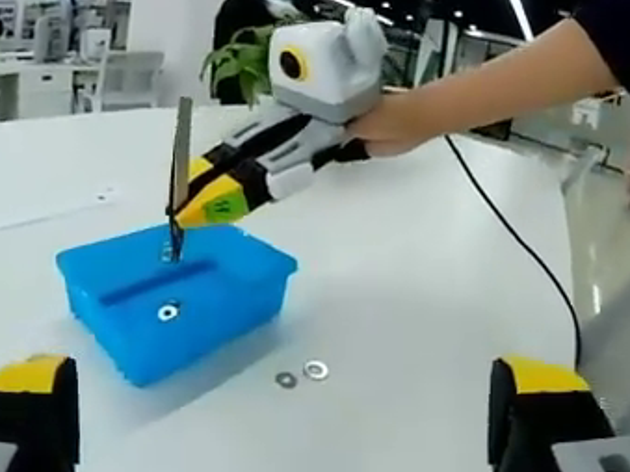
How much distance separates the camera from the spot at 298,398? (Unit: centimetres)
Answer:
about 25.9 cm
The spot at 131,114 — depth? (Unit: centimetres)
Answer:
about 99.8 cm
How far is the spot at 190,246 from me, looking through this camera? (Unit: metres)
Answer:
about 0.369 m
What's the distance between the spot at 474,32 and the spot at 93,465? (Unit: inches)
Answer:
about 243.7 in
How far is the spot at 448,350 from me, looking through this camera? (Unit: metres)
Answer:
about 0.332 m
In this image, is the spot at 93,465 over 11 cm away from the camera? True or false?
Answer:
true
